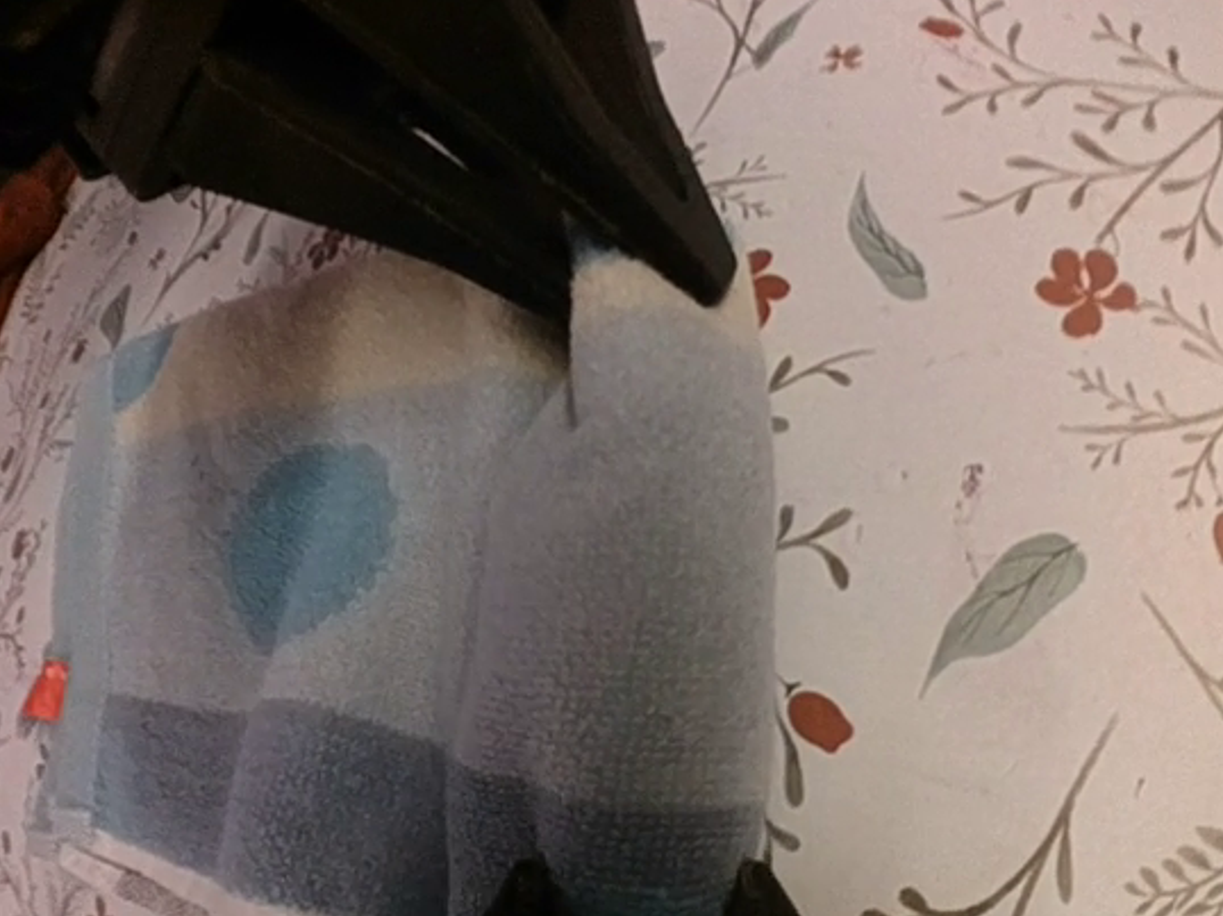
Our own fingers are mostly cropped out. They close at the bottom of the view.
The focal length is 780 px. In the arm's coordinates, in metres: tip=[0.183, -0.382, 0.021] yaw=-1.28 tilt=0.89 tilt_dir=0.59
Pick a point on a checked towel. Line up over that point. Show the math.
Checked towel: pixel (376, 626)
Going straight down, the gripper lands at: (641, 893)
Gap right in the picture ~ -0.047 m
Gap up in the picture ~ 0.040 m
Picture right, in the arm's axes = (cos(yaw), sin(yaw)) = (cos(-1.28), sin(-1.28)) = (0.287, -0.958)
Picture up, in the arm's axes = (-sin(yaw), cos(yaw)) = (0.958, 0.287)
Move = gap right * picture right + gap up * picture up = -0.047 * (0.287, -0.958) + 0.040 * (0.958, 0.287) = (0.025, 0.057) m
Target = tip + move = (0.183, -0.382) + (0.025, 0.057) = (0.208, -0.325) m
Distance to move = sqrt(0.025**2 + 0.057**2) = 0.062 m
Lined up already (within 0.02 m)? 0.062 >= 0.02, so no
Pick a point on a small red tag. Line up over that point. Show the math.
Small red tag: pixel (46, 694)
Going straight down, the gripper lands at: (641, 893)
Gap right in the picture ~ -0.179 m
Gap up in the picture ~ 0.027 m
Picture right, in the arm's axes = (cos(yaw), sin(yaw)) = (cos(-1.28), sin(-1.28)) = (0.287, -0.958)
Picture up, in the arm's axes = (-sin(yaw), cos(yaw)) = (0.958, 0.287)
Move = gap right * picture right + gap up * picture up = -0.179 * (0.287, -0.958) + 0.027 * (0.958, 0.287) = (-0.026, 0.179) m
Target = tip + move = (0.183, -0.382) + (-0.026, 0.179) = (0.157, -0.203) m
Distance to move = sqrt((-0.026)**2 + 0.179**2) = 0.181 m
Lined up already (within 0.02 m)? 0.181 >= 0.02, so no
